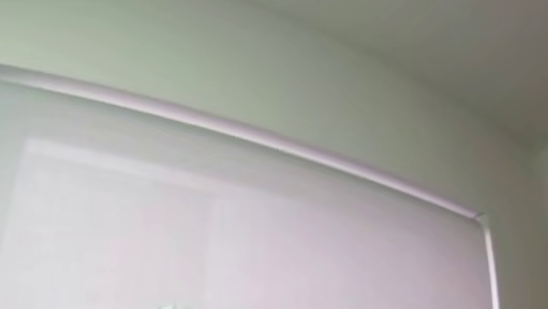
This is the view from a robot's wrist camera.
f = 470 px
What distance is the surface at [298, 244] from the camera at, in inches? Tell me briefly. The distance from the camera to the surface at [298, 244] is 32.4 in.
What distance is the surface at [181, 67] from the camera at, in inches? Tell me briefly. The distance from the camera to the surface at [181, 67] is 33.6 in.
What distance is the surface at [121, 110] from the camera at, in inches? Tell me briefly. The distance from the camera to the surface at [121, 110] is 30.1 in.
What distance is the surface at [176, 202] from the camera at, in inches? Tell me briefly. The distance from the camera to the surface at [176, 202] is 29.1 in.
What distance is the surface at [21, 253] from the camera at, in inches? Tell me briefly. The distance from the camera to the surface at [21, 253] is 23.1 in.
